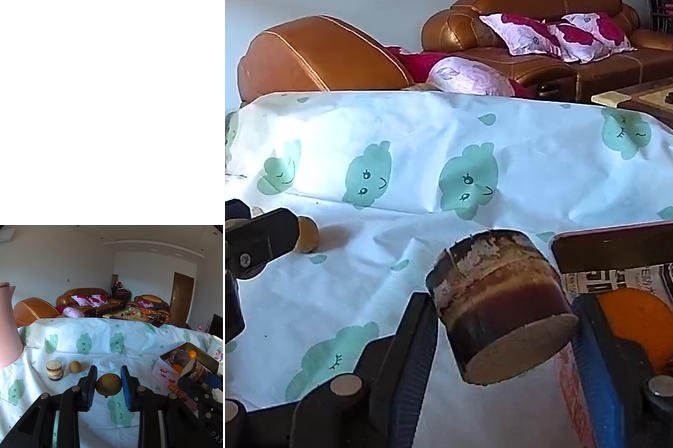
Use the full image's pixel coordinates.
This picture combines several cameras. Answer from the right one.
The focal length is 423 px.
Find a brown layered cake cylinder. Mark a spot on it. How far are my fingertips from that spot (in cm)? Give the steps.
Where the fingertips would meet: at (503, 312), depth ≈ 12.9 cm
Brown layered cake cylinder: at (501, 303), depth ≈ 9.8 cm
Ahead = object depth − fingertip depth = 9.8 − 12.9 = -3.1 cm
Right of the fingertips ≈ -0.1 cm
Down from the fingertips ≈ -1.1 cm
Straight-line distance = √(ahead² + right² + down²) = √((-3.1)² + (-0.1)² + (-1.1)²) = 3.3 cm
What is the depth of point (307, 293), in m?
0.237
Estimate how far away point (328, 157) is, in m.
0.352
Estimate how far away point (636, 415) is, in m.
0.070
